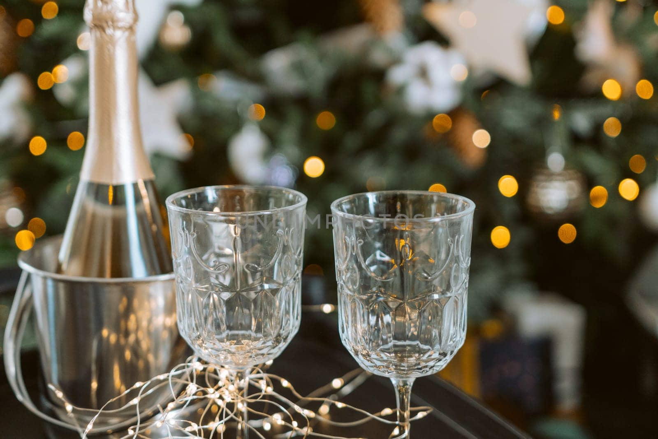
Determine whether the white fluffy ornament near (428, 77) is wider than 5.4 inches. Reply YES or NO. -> NO
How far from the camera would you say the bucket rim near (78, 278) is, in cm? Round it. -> The depth is 63 centimetres.
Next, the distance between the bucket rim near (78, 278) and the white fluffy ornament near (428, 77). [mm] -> I'd say 750 millimetres.
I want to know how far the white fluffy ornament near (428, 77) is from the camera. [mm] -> It's roughly 1272 millimetres from the lens.
